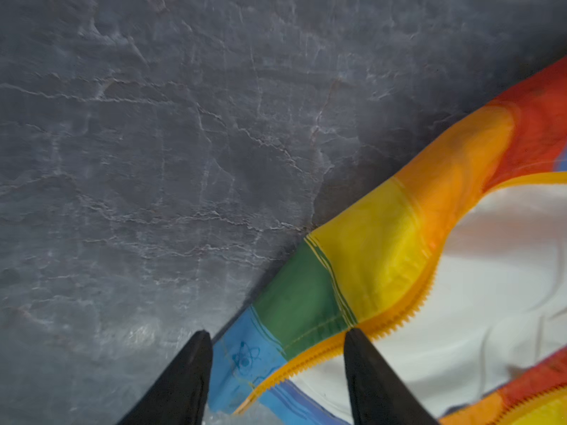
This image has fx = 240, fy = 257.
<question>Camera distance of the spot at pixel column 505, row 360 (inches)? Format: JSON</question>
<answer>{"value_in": 6}</answer>
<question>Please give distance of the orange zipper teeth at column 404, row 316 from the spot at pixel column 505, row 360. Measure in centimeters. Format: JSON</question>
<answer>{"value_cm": 11}</answer>
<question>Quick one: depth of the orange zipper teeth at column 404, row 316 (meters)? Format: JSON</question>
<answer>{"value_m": 0.11}</answer>
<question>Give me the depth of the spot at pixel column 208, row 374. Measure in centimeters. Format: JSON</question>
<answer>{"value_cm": 9}</answer>
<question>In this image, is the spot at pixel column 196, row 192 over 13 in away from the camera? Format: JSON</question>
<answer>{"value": false}</answer>
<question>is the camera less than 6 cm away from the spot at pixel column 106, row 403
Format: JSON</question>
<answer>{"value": false}</answer>
